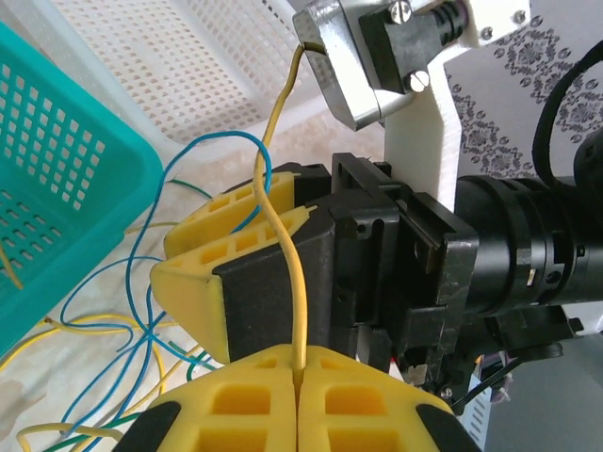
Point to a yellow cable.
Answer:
(280, 227)

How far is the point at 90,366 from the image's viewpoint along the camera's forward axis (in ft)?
0.88

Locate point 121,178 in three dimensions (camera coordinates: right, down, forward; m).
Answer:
(-0.121, -0.035, 0.256)

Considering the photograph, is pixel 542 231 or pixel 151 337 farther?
pixel 151 337

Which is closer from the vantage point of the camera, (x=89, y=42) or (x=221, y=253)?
(x=221, y=253)

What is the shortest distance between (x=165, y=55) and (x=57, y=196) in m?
0.23

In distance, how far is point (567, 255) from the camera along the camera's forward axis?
13.7 centimetres

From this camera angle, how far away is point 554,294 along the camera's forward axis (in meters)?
0.14

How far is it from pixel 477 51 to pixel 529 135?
15.8cm

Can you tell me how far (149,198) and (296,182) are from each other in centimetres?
11.8

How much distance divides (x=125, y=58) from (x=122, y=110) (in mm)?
187

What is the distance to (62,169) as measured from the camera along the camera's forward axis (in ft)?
0.90

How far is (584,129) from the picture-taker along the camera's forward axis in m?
0.55

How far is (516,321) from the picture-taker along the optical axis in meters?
0.39

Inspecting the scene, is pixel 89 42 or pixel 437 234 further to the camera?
pixel 89 42

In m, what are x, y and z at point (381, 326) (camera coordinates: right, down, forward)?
(0.030, 0.033, 0.128)

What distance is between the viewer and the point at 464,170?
0.68 m

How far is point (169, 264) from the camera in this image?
0.411 ft
